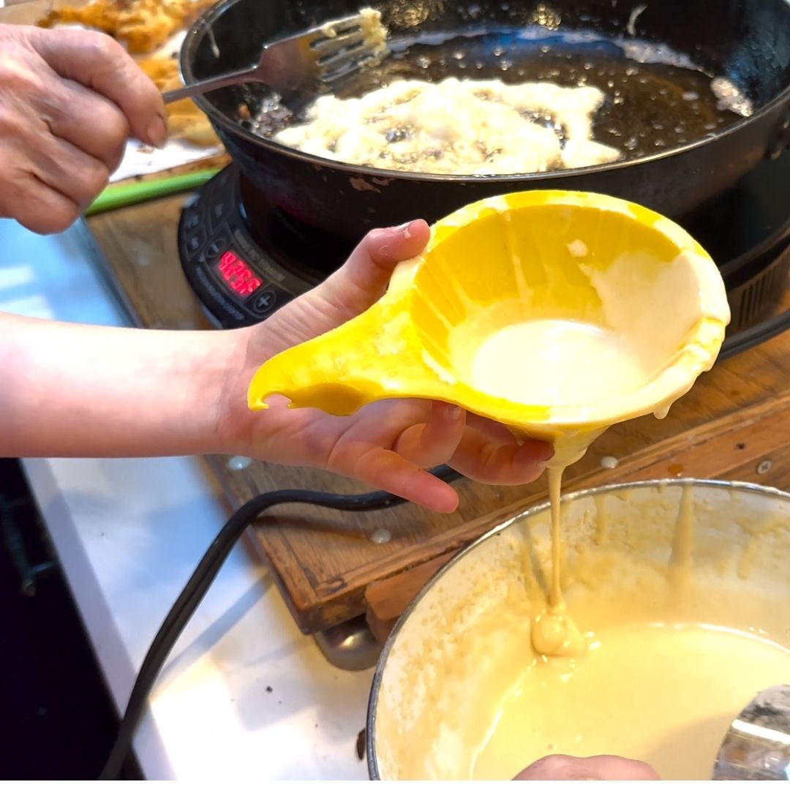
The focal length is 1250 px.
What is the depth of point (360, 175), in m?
0.512
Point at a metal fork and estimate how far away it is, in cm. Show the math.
Location: (304, 58)
Endpoints: (165, 99), (385, 35)
Apparent size = sqrt((385 - 165)**2 + (99 - 35)**2) = 229 px
True size ~ 13.1 cm
Distance from the camera = focal length * true size / apparent size = 1250 * 13.1 / 229 = 71.5 cm
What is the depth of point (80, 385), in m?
0.507
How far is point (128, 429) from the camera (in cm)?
51.0
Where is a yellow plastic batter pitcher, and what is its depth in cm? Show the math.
Location: (529, 321)
Endpoints: (256, 372), (722, 289)
Apparent size = sqrt((722 - 256)**2 + (372 - 289)**2) = 473 px
True size ~ 16.9 cm
Distance from the camera = focal length * true size / apparent size = 1250 * 16.9 / 473 = 44.7 cm
